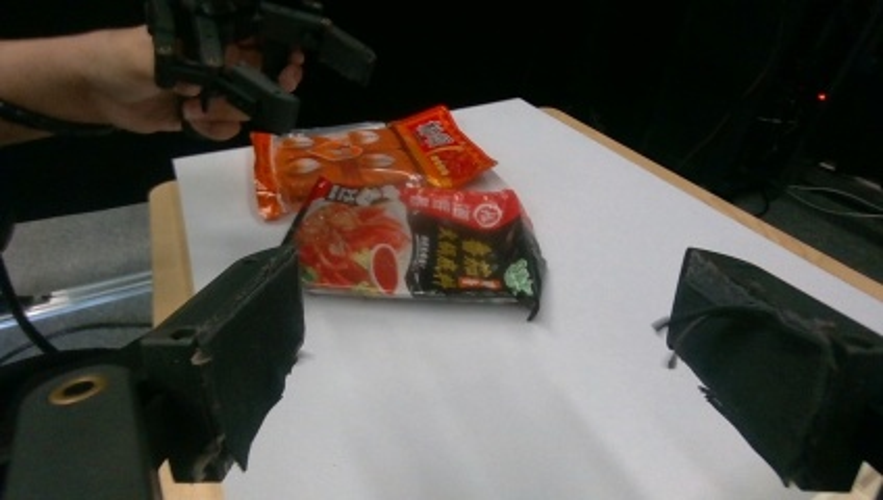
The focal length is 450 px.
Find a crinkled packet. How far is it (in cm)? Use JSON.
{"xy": [396, 242], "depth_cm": 37.1}
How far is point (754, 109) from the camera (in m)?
1.37
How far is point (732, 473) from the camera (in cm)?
25.7
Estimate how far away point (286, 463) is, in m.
0.26
